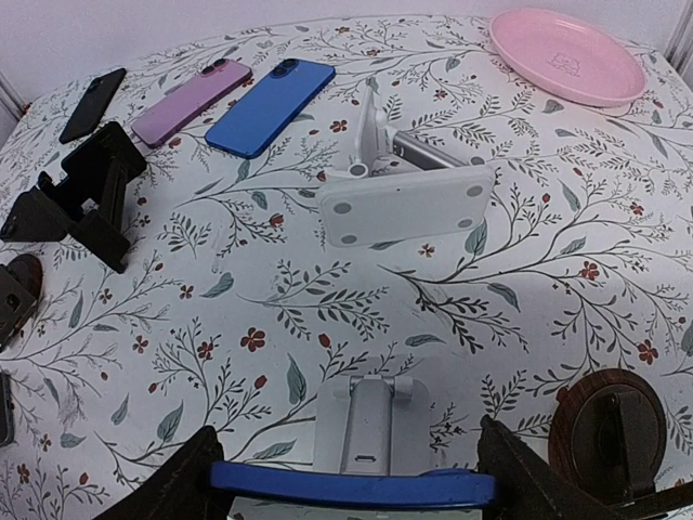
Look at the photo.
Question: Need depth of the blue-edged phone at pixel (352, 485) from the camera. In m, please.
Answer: 0.065

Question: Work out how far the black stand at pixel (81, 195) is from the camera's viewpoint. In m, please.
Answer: 0.290

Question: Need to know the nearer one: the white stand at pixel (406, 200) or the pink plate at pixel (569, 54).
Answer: white stand

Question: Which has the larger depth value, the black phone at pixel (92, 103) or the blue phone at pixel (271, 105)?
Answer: black phone

